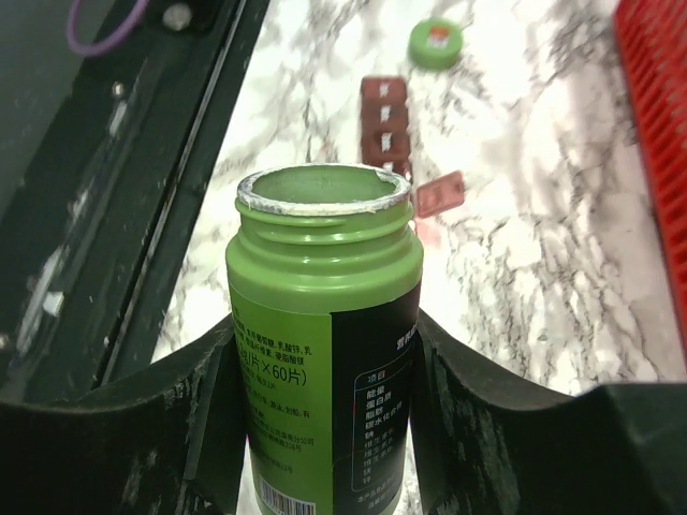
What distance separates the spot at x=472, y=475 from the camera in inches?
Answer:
2.7 inches
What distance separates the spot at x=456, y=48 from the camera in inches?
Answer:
15.1 inches
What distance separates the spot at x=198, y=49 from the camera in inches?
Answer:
16.4 inches
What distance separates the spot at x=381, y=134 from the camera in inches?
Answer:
13.5 inches
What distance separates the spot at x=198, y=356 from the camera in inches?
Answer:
3.9 inches
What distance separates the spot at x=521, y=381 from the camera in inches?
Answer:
3.2 inches
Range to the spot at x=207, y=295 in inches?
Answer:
12.5 inches
